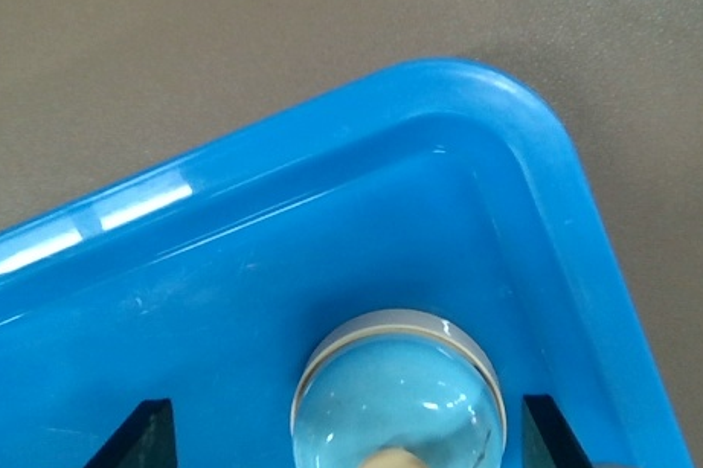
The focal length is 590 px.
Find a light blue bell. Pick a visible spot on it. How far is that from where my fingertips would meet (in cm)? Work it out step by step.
Where the fingertips would meet: at (347, 407), depth ≈ 16.4 cm
Light blue bell: at (398, 419), depth ≈ 15.0 cm
Ahead = object depth - fingertip depth = 15.0 - 16.4 = -1.4 cm
Right of the fingertips ≈ 1.4 cm
Down from the fingertips ≈ -0.2 cm
Distance = √(ahead² + right² + down²) = √((-1.4)² + 1.4² + (-0.2)²) = 2.0 cm
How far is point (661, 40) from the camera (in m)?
0.172
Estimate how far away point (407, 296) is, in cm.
18.3
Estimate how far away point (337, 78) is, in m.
0.180
